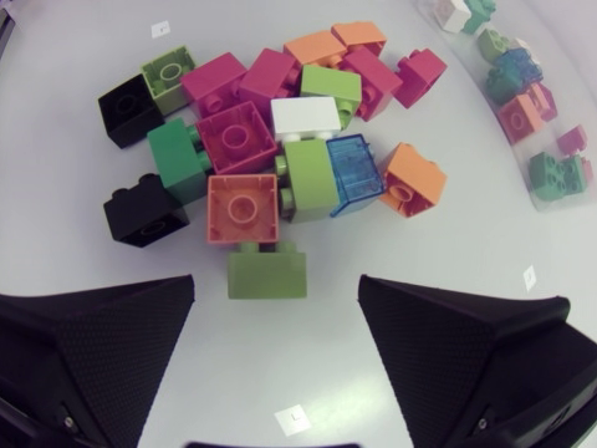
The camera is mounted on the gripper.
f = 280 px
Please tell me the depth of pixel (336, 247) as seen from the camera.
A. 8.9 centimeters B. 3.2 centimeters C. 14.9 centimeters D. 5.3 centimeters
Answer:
C
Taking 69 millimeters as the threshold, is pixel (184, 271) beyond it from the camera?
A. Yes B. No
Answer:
A
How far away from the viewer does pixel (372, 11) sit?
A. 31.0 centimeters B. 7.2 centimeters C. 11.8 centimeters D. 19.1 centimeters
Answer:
D
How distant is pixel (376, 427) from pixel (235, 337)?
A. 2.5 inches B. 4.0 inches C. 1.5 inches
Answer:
B
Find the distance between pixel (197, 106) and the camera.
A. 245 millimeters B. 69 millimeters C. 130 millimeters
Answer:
C
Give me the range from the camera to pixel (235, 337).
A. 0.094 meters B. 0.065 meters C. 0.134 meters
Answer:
C
